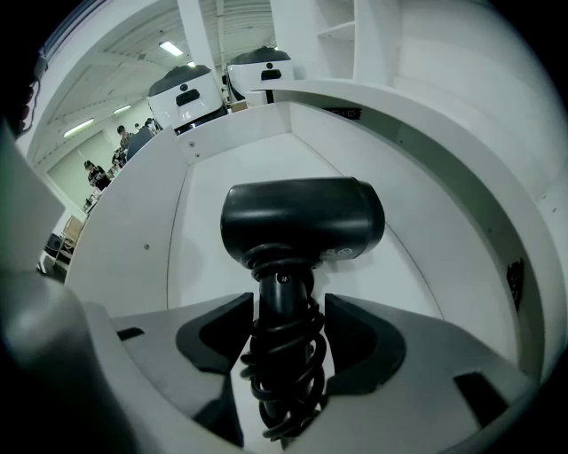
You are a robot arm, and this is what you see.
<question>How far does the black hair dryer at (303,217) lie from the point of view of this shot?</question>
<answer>9.0 cm.</answer>
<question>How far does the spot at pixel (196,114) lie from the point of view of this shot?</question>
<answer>65.6 cm.</answer>
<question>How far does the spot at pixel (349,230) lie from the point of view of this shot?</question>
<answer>9.3 cm.</answer>
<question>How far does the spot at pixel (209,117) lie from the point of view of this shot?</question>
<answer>71.9 cm.</answer>
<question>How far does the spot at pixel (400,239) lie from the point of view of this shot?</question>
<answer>12.3 cm.</answer>
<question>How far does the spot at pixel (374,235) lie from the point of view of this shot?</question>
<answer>9.1 cm.</answer>
